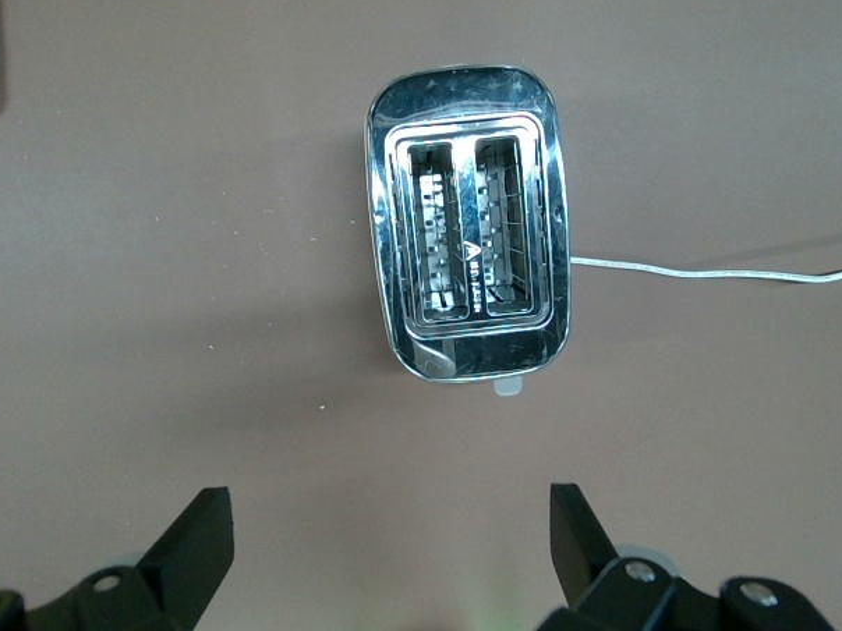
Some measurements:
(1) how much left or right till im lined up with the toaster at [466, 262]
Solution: The TCP must translate sideways to align with the toaster at [466, 262], by 4.5 centimetres to the right.
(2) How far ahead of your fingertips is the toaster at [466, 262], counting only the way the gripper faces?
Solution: Ignoring sideways offset, the toaster at [466, 262] is ahead of the fingertips along the gripper's axis by 28.2 centimetres.
